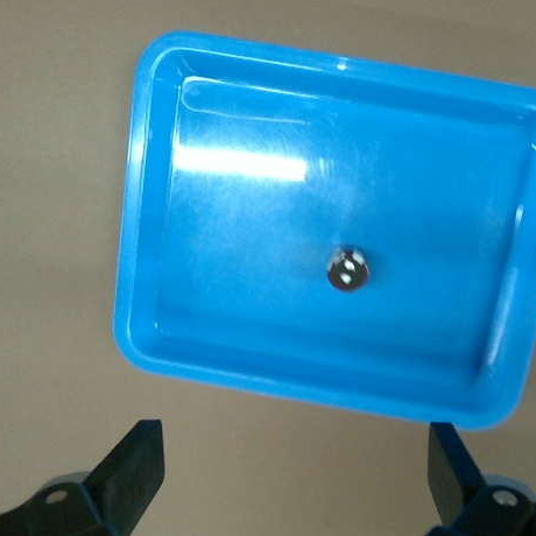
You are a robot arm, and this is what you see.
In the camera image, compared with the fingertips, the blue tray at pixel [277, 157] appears higher.
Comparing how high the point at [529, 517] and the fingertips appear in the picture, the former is lower.
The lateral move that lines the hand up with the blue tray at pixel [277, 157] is 2.7cm left.
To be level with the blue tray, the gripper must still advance 21.1cm.
